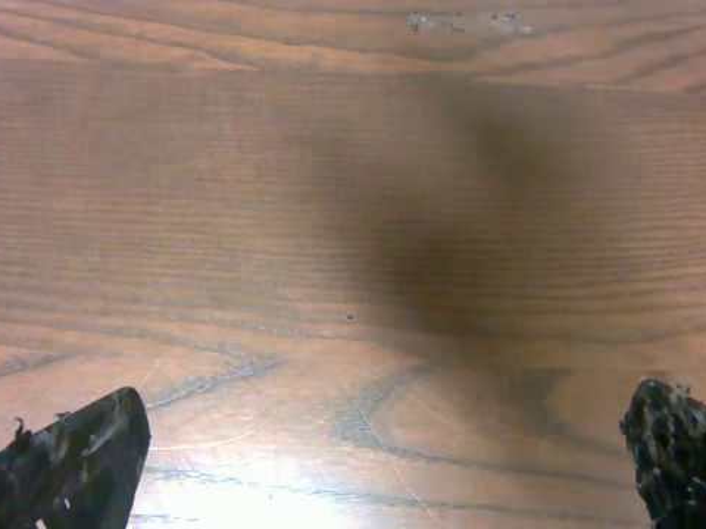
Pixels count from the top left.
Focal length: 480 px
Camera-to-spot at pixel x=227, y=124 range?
0.295 metres

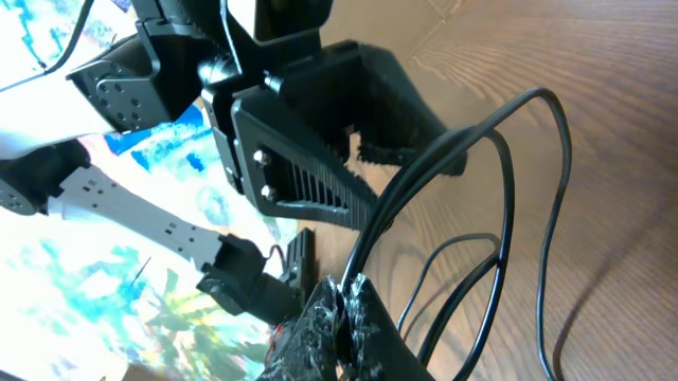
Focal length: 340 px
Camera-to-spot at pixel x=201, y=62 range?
0.234 metres

